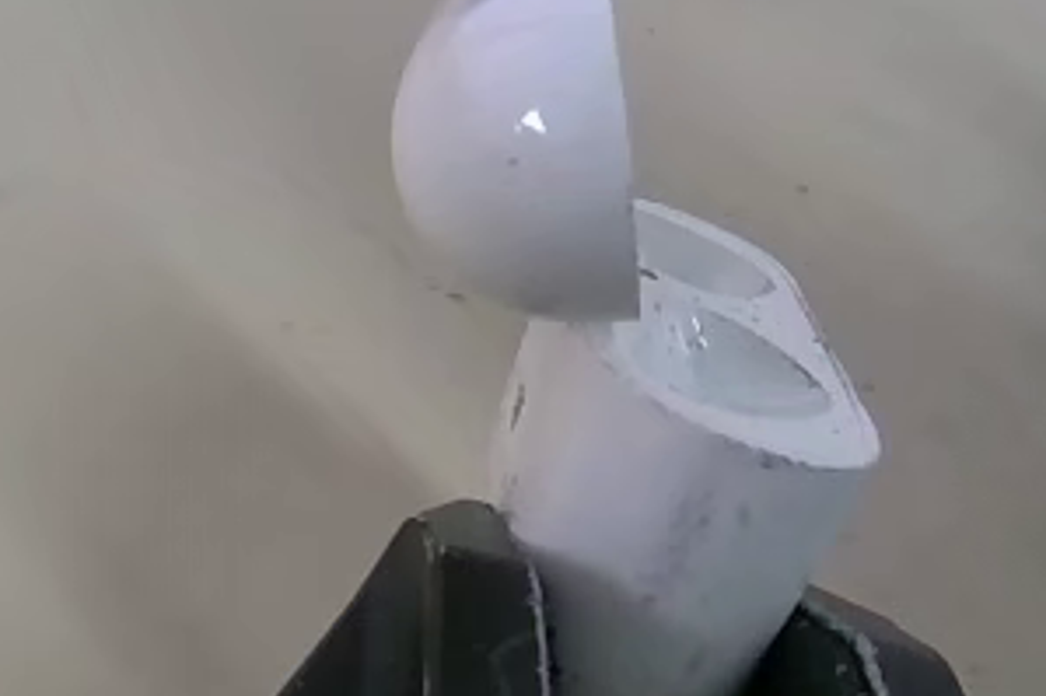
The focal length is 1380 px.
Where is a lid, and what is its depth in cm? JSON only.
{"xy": [512, 145], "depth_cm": 7.0}
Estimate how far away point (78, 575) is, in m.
0.135
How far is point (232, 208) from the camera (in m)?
0.187
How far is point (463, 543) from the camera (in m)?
0.080
